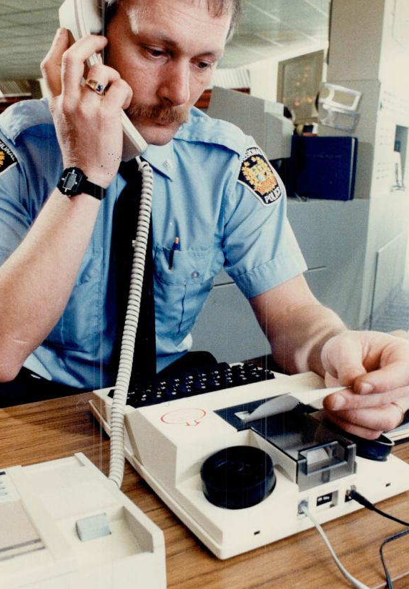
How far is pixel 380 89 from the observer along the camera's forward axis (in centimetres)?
273

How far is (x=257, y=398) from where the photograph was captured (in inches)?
25.0

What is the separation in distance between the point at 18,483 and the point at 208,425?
0.19m

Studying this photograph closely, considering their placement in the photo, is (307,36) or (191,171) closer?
(191,171)

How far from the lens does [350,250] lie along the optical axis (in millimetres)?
2495

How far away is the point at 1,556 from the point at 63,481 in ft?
0.37

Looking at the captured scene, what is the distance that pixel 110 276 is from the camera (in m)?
0.90

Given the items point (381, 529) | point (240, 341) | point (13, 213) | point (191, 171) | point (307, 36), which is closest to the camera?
point (381, 529)

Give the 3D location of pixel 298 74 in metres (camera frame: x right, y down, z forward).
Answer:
(0.51, -1.20, 2.76)

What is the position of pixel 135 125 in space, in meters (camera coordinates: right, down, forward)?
(-0.11, -0.27, 0.80)

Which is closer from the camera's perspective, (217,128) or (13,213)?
(13,213)

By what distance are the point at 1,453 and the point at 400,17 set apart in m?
3.32

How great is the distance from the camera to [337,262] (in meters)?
2.41

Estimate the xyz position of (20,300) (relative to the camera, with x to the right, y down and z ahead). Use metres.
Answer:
(-0.26, 0.01, 0.72)

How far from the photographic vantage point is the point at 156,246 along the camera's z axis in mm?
1001

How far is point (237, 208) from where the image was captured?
1.06m

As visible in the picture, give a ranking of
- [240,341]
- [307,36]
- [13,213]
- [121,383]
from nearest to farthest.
[121,383] → [13,213] → [240,341] → [307,36]

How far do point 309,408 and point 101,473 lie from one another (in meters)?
0.26

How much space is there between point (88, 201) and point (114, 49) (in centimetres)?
25

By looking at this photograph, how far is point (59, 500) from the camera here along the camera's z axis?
46cm

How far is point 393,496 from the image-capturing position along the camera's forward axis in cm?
58

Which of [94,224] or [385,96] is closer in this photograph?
[94,224]

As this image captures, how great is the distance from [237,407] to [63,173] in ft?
1.26
